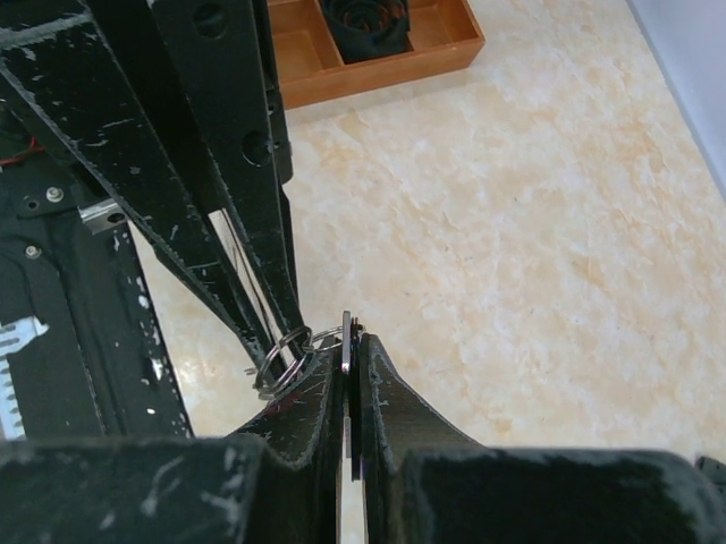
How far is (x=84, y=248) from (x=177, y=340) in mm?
115

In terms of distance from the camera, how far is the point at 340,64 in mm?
489

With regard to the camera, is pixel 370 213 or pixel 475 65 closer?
pixel 370 213

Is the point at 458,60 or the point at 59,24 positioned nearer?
the point at 59,24

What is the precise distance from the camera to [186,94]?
0.12 meters

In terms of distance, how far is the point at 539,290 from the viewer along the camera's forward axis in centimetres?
53.9

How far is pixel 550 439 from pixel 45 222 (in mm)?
523

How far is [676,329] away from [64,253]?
655mm

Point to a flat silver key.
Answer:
(347, 329)

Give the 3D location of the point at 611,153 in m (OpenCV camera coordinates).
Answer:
(0.314, -0.149, 0.612)

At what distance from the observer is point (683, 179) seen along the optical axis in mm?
632

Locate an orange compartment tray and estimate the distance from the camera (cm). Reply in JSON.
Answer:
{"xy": [306, 79], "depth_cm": 47.7}

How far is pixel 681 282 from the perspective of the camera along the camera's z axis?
0.59 meters

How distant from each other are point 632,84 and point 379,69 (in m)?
0.37

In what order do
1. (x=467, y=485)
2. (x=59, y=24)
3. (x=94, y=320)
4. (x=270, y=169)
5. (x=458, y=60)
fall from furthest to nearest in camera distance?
(x=458, y=60) > (x=94, y=320) > (x=270, y=169) > (x=59, y=24) > (x=467, y=485)

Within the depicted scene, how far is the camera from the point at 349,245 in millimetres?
497

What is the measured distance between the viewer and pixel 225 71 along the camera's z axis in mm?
117

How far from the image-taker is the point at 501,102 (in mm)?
588

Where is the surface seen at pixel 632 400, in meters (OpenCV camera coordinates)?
(0.299, 0.143, 0.535)
